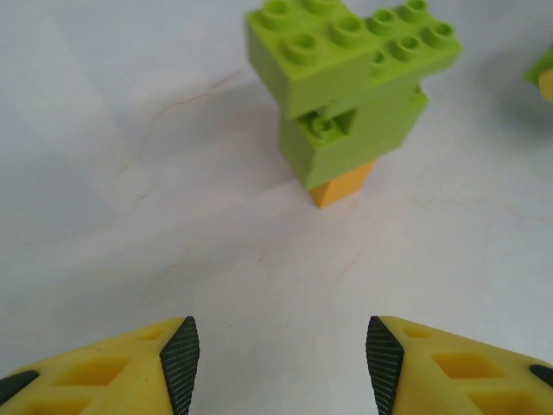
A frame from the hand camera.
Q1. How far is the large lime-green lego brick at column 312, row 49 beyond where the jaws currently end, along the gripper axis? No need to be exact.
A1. About 4 centimetres

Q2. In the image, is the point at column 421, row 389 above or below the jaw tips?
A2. Below

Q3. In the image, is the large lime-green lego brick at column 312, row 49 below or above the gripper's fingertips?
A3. Above

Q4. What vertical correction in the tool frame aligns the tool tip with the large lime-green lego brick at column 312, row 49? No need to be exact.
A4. Up: 7 centimetres

